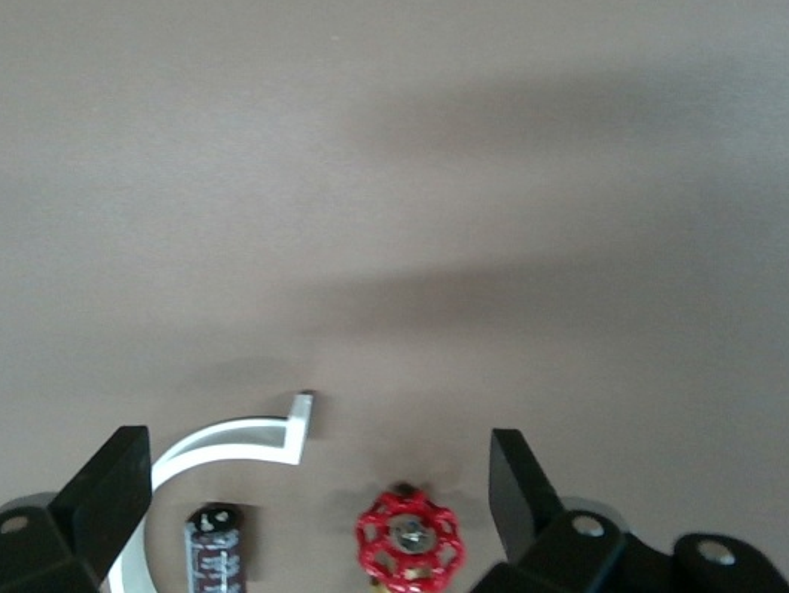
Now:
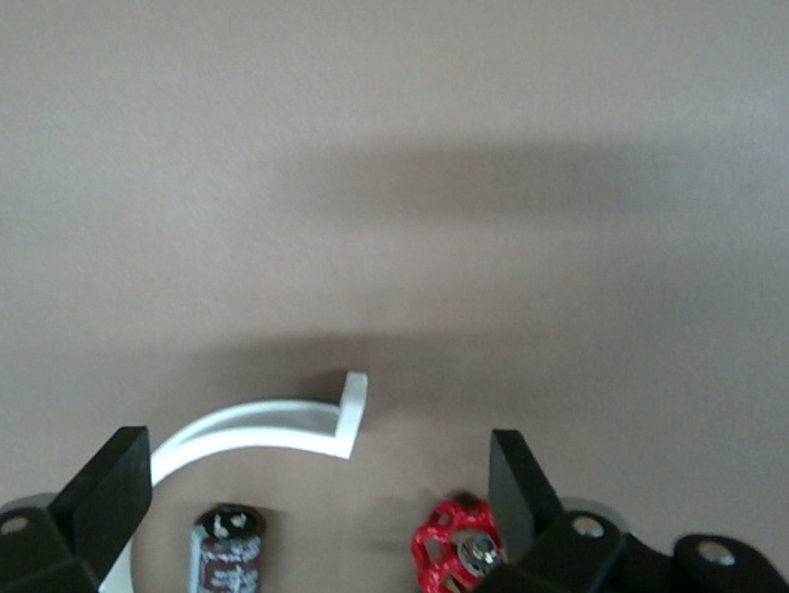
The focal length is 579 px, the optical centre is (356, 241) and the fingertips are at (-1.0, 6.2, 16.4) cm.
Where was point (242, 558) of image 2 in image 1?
[225, 546]
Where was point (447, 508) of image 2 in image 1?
[384, 498]
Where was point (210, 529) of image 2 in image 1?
[198, 525]
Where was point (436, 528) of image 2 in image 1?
[375, 514]
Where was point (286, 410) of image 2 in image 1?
[250, 427]
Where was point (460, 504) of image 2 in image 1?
[398, 493]
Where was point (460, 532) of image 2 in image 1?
[394, 517]
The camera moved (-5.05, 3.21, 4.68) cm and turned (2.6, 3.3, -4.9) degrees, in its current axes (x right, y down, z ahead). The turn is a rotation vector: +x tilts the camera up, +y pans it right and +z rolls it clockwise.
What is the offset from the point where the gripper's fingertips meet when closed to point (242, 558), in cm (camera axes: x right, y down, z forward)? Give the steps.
In image 1: (225, 546)
Lens distortion: small
With the camera's turn undone = (225, 546) rotated by (-2.6, -3.3, 4.9) degrees = (158, 571)
Parallax in x = 158 - 242 = -84 px
Pixels from centre = 158 - 356 = -198 px
Depth = (focal length * move right - pixels from centre * move ahead) / parallax = (579 * (-5.05) - (-198) * 4.68) / (-84) = (-2923.95 - (-926.64)) / (-84) = -1997.31 / (-84) = 23.8 cm
Right of the camera = (x - centre x) * depth / focal length = (242 - 356) * 23.8 / 579 = -4.7 cm
Down from the camera = (y - centre y) * depth / focal length = (558 - 241) * 23.8 / 579 = 13.0 cm
Offset = (right, down, depth) - fingertips = (-4.7, 13.0, 23.8) - (-1.0, 6.2, 16.4) = (-3.7, 6.8, 7.4) cm
Between the fingers? no
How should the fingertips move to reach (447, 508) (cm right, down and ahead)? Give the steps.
In image 1: (384, 498)
Lens distortion: small
With the camera's turn undone = (384, 498) rotated by (-2.6, -3.3, 4.9) degrees = (327, 530)
Parallax in x = 327 - 447 = -120 px
Pixels from centre = 327 - 356 = -29 px
Depth = (focal length * move right - pixels from centre * move ahead) / parallax = (579 * (-5.05) - (-29) * 4.68) / (-120) = (-2923.95 - (-135.72)) / (-120) = -2788.23 / (-120) = 23.2 cm
Right of the camera = (x - centre x) * depth / focal length = (447 - 356) * 23.2 / 579 = 3.6 cm
Down from the camera = (y - centre y) * depth / focal length = (508 - 241) * 23.2 / 579 = 10.7 cm
Offset = (right, down, depth) - fingertips = (3.6, 10.7, 23.2) - (-1.0, 6.2, 16.4) = (4.6, 4.5, 6.8) cm
Between the fingers? no
